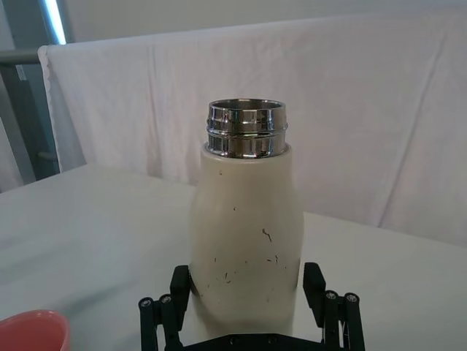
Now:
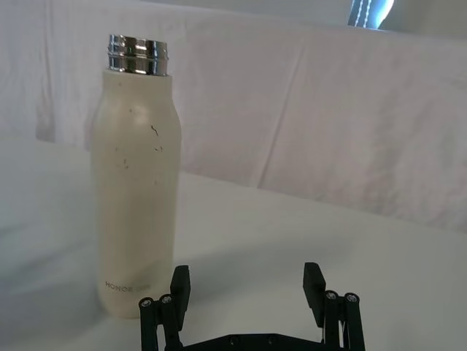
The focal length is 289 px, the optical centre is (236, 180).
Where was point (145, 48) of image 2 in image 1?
[256, 122]
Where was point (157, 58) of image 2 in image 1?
[272, 132]
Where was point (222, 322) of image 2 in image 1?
out of view
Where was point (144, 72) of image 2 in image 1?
[255, 155]
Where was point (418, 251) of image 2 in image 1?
out of view
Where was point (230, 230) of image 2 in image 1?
hidden
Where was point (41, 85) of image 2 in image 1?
[149, 122]
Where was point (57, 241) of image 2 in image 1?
hidden
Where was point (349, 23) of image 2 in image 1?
out of view
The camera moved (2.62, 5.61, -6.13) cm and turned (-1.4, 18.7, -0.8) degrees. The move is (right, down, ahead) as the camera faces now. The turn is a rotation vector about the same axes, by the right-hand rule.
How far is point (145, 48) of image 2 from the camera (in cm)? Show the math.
In image 1: (256, 122)
Lens distortion: small
Without the rotation = (256, 122) rotated by (1.4, -18.7, 0.8) degrees = (161, 112)
Shift in y = 112 - 48 = 64 px
Pixels from centre = 112 - 180 = -68 px
Depth = (focal length * move down - pixels from centre * move ahead) / shift = (289 * 5.61 - (-68) * (-6.13)) / 64 = (1621.29 - 416.84) / 64 = 1204.45 / 64 = 18.8 cm
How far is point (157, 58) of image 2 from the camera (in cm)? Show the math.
In image 1: (272, 132)
Lens distortion: small
Without the rotation = (272, 132) rotated by (1.4, -18.7, 0.8) degrees = (177, 124)
Shift in y = 124 - 58 = 66 px
Pixels from centre = 124 - 180 = -56 px
Depth = (focal length * move down - pixels from centre * move ahead) / shift = (289 * 5.61 - (-56) * (-6.13)) / 66 = (1621.29 - 343.28) / 66 = 1278.01 / 66 = 19.4 cm
